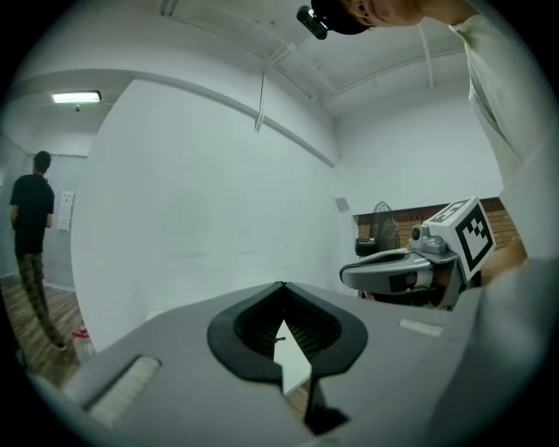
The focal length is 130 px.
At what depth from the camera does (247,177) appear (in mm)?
845

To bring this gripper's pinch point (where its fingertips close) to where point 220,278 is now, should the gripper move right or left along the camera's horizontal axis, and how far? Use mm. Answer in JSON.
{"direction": "left", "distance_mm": 346}

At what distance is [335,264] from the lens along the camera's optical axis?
152.2cm

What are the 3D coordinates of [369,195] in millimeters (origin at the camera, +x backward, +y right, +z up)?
(-1438, 1108, 321)

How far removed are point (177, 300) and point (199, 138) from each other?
2.993ft

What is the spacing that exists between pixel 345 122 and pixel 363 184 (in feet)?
3.668

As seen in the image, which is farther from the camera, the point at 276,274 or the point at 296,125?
the point at 296,125

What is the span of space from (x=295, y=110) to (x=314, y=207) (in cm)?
109.8

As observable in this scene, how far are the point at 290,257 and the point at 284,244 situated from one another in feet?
0.441

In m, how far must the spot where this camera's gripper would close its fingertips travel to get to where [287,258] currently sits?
0.938

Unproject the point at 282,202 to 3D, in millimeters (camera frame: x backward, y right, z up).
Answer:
(-1030, 16, 149)

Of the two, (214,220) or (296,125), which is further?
(296,125)

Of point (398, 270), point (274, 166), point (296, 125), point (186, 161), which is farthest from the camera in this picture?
point (296, 125)

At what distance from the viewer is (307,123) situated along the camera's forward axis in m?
1.310

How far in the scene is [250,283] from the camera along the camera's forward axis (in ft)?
2.578

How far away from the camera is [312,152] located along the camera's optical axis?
1389 millimetres

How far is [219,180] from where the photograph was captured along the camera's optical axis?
720mm

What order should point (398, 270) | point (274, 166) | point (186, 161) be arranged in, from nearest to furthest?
point (398, 270), point (186, 161), point (274, 166)

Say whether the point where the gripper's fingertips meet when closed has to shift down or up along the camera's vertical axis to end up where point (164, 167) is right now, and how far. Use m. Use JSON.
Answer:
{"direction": "up", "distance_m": 0.331}

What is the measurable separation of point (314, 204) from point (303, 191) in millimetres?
203

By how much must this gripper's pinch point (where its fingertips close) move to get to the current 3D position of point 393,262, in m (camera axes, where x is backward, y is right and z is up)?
(-0.012, 0.124, 0.005)

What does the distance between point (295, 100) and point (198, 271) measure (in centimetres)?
188.6

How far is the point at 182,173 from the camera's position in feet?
1.911

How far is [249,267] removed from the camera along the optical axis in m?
0.795

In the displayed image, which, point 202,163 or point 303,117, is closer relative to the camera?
point 202,163

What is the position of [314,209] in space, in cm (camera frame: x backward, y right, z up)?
(-129.9, 33.7, 11.1)

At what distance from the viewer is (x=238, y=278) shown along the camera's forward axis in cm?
73.8
